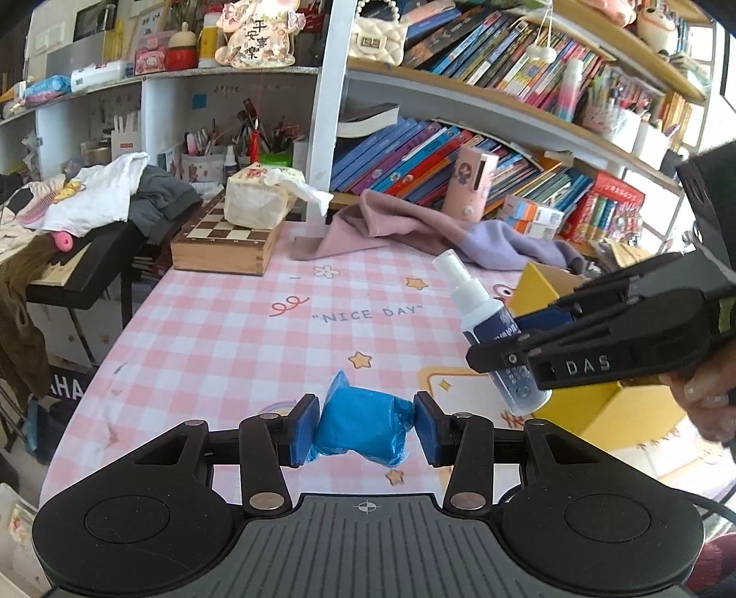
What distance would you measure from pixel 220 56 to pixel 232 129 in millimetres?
321

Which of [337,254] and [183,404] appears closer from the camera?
[183,404]

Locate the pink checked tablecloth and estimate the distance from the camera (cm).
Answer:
[221,331], 37.6 cm

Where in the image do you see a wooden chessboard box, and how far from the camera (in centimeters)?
[226,244], 44.5 centimeters

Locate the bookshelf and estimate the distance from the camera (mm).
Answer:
(491, 102), 574 mm

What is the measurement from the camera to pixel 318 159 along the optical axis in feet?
1.908

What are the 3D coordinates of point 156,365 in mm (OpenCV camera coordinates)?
(-229, 51, 315)

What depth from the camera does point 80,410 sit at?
0.803ft

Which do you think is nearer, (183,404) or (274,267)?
(183,404)

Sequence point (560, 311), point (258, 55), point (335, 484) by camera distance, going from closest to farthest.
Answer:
point (560, 311), point (335, 484), point (258, 55)

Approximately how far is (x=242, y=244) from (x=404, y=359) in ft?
0.886

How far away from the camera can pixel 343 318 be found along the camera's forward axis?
0.434 meters

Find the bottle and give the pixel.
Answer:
[488,322]

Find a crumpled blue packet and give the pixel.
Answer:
[364, 426]

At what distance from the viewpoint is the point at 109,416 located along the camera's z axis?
0.827 feet

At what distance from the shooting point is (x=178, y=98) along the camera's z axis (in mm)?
636

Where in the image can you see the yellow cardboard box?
(598, 414)

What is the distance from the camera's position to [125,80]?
1.547ft

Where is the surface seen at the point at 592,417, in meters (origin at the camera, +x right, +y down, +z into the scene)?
(0.204, 0.091, 0.257)

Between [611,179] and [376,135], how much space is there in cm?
64.1

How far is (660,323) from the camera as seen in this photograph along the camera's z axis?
0.094 metres

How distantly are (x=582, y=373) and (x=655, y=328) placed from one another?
0.037 meters

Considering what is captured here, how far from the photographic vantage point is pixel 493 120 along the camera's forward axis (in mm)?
726
